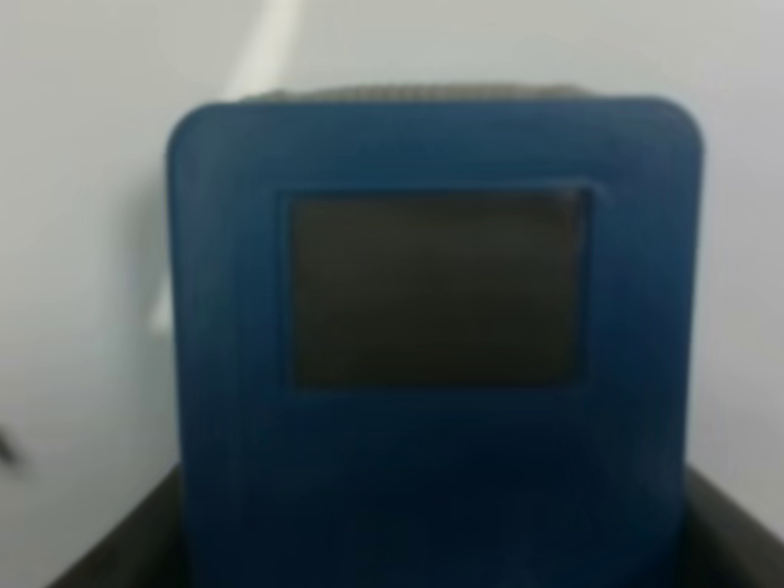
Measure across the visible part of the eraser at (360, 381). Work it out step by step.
True size ≈ 5.0 cm
Opposite edges: (179, 381), (687, 381)
Size in pixels = 687 − 179 = 508 px
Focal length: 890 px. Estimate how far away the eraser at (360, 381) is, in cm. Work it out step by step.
Distance = focal length × true size / size in pixels = 890 × 5.0 / 508 = 8.8 cm
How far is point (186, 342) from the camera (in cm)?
8.8
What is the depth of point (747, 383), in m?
0.140
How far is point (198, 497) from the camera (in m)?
0.090
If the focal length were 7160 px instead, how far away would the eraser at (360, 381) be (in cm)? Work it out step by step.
Distance = focal length × true size / size in pixels = 7160 × 5.0 / 508 = 70.5 cm
